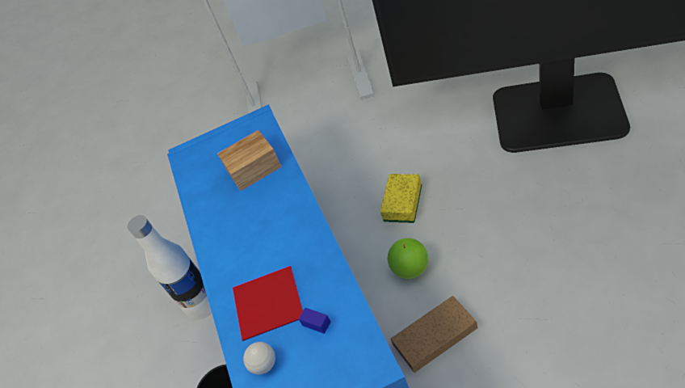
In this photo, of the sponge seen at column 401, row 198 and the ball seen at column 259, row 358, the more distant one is the sponge.
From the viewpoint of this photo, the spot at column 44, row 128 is 154 cm away.
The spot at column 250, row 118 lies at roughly 104 cm from the camera.
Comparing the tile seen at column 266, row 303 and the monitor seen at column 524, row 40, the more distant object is the monitor.
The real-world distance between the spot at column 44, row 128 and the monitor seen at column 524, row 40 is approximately 114 cm.
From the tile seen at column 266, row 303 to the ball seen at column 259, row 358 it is 9 cm.
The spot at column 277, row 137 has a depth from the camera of 99 cm.
